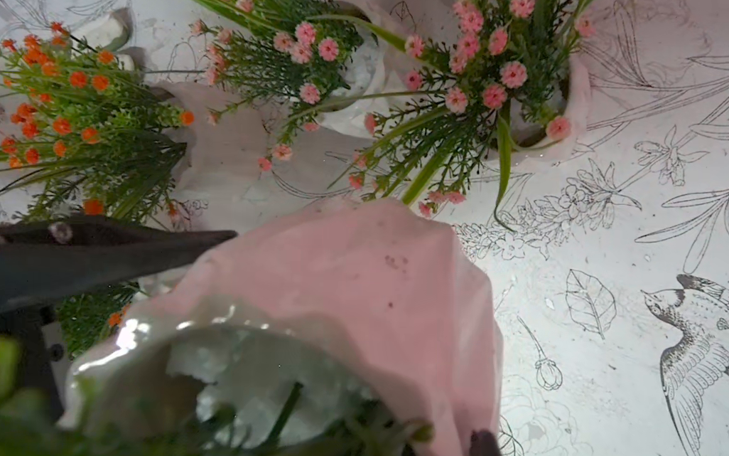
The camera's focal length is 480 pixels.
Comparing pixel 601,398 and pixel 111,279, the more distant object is pixel 601,398.
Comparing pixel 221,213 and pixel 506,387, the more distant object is pixel 221,213.
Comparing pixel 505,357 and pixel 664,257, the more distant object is pixel 505,357.
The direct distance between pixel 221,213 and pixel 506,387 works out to 29.5 cm.
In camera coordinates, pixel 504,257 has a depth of 35.9 cm.
